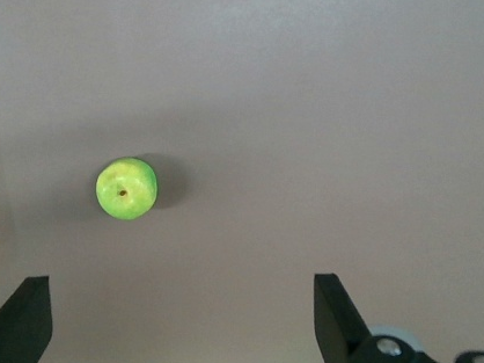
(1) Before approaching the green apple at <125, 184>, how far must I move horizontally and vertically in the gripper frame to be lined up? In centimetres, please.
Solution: Move the gripper 10 centimetres left and 7 centimetres down.
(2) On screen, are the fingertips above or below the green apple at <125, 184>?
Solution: In the picture, the fingertips are below the green apple at <125, 184>.
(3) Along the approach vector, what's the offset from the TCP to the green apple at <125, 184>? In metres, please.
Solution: Around 0.41 metres to go.
